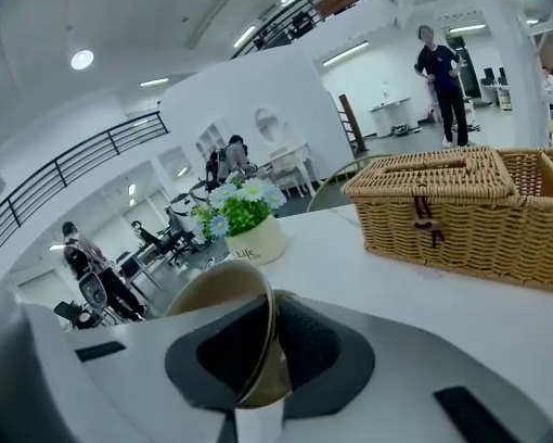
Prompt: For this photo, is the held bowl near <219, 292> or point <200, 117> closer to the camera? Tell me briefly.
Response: the held bowl near <219, 292>

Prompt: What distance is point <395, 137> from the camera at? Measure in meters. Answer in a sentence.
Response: It's 2.83 m away.

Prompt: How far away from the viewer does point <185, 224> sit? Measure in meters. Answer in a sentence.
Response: The depth is 3.32 m.

